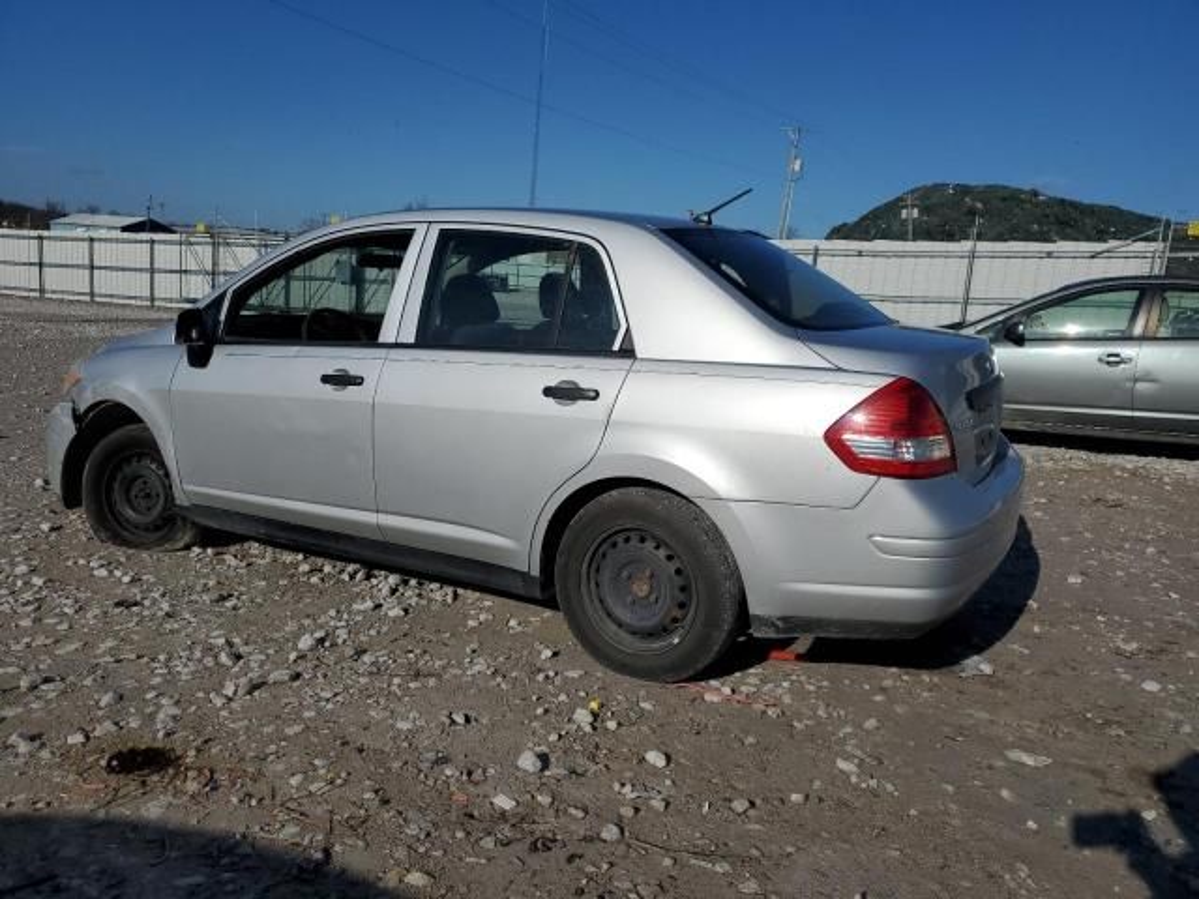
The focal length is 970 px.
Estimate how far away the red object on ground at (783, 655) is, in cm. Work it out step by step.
Opposite edges: (768, 654), (801, 657)
Real span ~ 12.9 cm
Apparent span = sqrt((801 - 768)**2 + (657 - 654)**2) = 33 px
Distance from the camera = focal length * real span / apparent span = 970 * 12.9 / 33 = 379.2 cm
